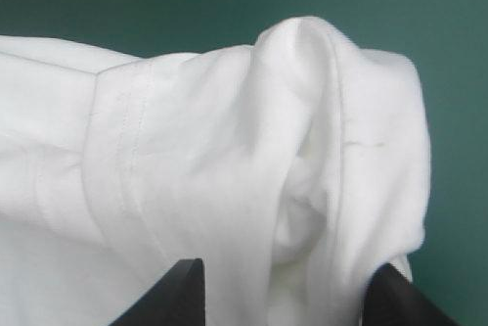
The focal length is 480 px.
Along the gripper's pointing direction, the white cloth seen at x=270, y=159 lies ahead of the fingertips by 2 cm.
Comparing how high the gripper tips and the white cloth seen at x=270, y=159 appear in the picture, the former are lower.
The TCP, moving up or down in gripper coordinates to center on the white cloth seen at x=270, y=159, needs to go 3 cm up.
